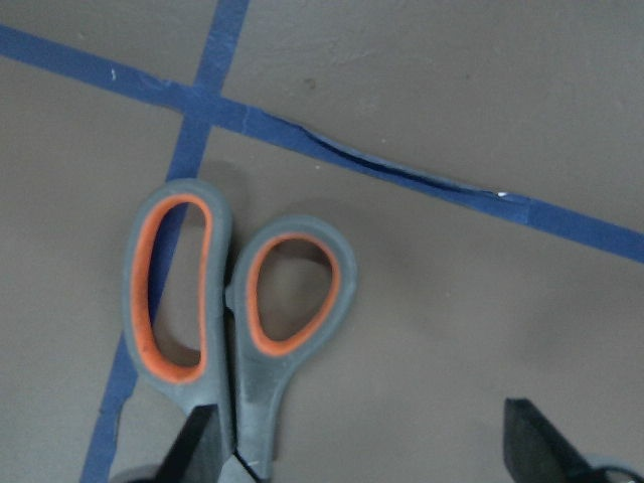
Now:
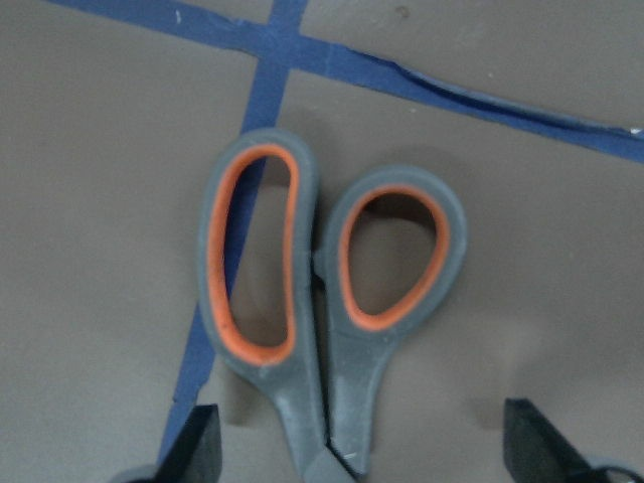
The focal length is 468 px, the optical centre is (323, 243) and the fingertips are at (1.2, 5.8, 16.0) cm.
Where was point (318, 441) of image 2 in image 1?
[226, 450]
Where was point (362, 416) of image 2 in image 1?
[264, 429]
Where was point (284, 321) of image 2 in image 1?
[198, 346]
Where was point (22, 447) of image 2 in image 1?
out of view
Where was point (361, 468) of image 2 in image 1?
[263, 474]
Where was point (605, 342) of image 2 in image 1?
[474, 367]
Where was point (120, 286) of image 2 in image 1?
[52, 309]
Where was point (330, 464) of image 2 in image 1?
[237, 469]
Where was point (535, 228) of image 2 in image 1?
[418, 272]
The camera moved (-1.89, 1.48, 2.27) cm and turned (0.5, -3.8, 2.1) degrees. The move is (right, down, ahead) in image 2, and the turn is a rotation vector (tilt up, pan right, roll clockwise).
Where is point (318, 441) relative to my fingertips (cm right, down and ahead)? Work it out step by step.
Same point in image 1: (226, 450)
Lens distortion: small
Corrected for the turn = (226, 450) rotated by (-0.5, 3.8, -2.1) degrees = (265, 455)
Disparity in x = 265 − 318 = -53 px
Pixels from centre = 265 − 323 = -58 px
Depth = (focal length × move right − pixels from centre × move ahead) / disparity = (468 × (-1.89) − (-58) × 2.27) / (-53) = (-884.52 − (-131.66)) / (-53) = -752.86 / (-53) = 14.2 cm
Right of the camera = (x − centre x) × depth / focal length = (318 − 323) × 14.2 / 468 = -0.2 cm
Down from the camera = (y − centre y) × depth / focal length = (441 − 243) × 14.2 / 468 = 6.0 cm
From the fingertips = (right, down, depth) − fingertips = (-0.2, 6.0, 14.2) − (1.2, 5.8, 16.0) = (-1.4, 0.2, -1.8) cm
Between the fingers? yes
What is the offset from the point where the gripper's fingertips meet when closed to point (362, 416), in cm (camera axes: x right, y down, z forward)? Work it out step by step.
Same point in image 1: (264, 429)
Lens distortion: small
Corrected for the turn = (264, 429) rotated by (-0.5, 3.8, -2.1) degrees = (302, 434)
Disparity in x = 302 − 362 = -60 px
Pixels from centre = 302 − 323 = -21 px
Depth = (focal length × move right − pixels from centre × move ahead) / disparity = (468 × (-1.89) − (-21) × 2.27) / (-60) = (-884.52 − (-47.67)) / (-60) = -836.85 / (-60) = 13.9 cm
Right of the camera = (x − centre x) × depth / focal length = (362 − 323) × 13.9 / 468 = 1.2 cm
Down from the camera = (y − centre y) × depth / focal length = (416 − 243) × 13.9 / 468 = 5.1 cm
From the fingertips = (right, down, depth) − fingertips = (1.2, 5.1, 13.9) − (1.2, 5.8, 16.0) = (0.0, -0.7, -2.1) cm
Between the fingers? yes
